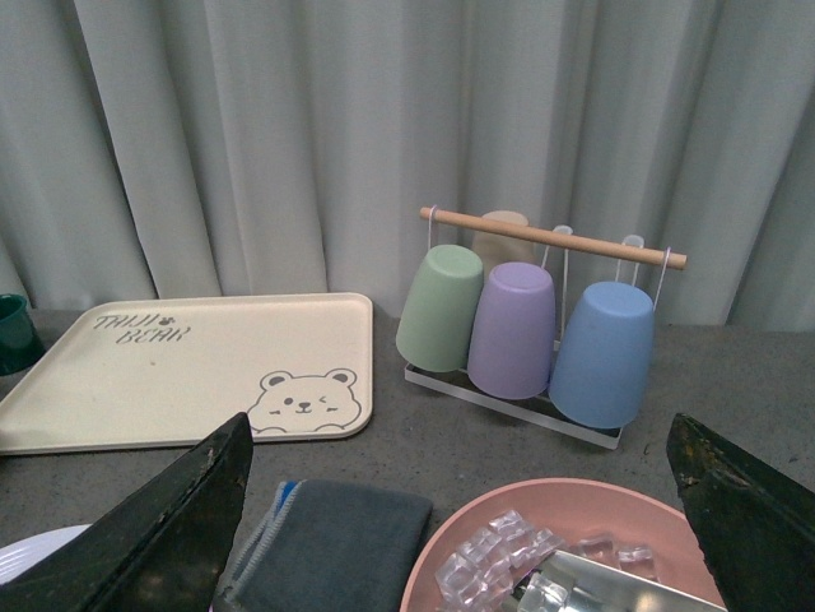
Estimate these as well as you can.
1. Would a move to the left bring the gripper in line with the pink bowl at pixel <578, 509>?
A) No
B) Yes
A)
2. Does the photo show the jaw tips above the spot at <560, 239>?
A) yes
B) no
B)
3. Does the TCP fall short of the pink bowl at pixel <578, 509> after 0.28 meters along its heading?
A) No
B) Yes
A)
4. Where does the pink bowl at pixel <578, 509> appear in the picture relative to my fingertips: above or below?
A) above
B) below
B)
